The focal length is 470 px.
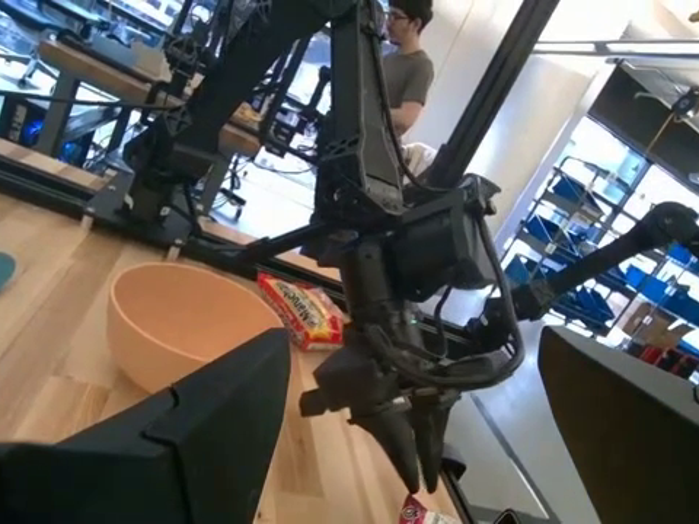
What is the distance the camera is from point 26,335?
1.302 feet

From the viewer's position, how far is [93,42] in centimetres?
184.6

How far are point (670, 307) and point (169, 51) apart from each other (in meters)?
4.77

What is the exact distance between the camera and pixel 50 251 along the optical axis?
1.726 feet

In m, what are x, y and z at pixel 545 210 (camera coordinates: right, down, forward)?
(1.881, -0.496, 4.406)

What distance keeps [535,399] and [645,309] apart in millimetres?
2115

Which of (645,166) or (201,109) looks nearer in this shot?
(201,109)

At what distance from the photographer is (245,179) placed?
143.44 inches

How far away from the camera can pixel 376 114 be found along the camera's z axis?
42.9 centimetres

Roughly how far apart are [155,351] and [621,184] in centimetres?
493.2

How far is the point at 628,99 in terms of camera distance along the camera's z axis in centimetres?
418.2

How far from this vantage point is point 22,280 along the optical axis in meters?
0.46

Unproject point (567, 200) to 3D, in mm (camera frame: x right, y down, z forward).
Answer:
(2080, -591, 4366)

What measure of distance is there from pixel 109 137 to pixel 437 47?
7.927ft

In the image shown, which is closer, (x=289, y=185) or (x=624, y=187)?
(x=289, y=185)

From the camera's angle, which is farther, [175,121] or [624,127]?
[624,127]

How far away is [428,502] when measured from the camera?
430 millimetres
